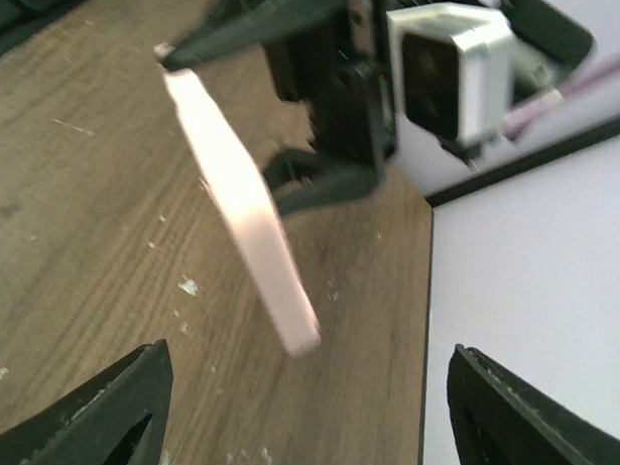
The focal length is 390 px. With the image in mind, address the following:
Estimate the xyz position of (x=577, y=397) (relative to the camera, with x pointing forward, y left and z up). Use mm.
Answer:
(532, -366, -226)

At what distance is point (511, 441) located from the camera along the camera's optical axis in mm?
65

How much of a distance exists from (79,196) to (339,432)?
407mm

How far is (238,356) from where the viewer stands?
0.432 metres

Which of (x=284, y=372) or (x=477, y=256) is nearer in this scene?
(x=284, y=372)

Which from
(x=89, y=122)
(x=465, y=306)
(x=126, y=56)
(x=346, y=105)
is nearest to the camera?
(x=346, y=105)

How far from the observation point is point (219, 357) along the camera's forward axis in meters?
0.415

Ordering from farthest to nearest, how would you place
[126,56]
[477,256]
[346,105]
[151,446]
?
[477,256] > [126,56] > [346,105] > [151,446]

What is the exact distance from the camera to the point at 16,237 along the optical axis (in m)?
0.321

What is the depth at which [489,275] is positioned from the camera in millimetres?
751

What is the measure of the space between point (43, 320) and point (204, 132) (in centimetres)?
30.0

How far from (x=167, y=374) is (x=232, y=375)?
1.155 ft

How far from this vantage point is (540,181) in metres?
0.800

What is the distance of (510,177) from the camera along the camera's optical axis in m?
0.857

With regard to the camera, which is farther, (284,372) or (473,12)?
(284,372)

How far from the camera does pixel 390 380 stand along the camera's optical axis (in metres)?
0.608

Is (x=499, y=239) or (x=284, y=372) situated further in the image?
(x=499, y=239)

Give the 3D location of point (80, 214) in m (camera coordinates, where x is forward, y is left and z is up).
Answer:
(0.362, 0.212, 0.017)

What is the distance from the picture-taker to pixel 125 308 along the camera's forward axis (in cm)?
36.4

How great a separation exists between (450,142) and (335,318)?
0.430 metres

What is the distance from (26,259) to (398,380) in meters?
0.525

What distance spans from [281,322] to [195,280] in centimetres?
33.1

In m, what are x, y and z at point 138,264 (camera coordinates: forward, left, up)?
(0.386, 0.168, -0.032)
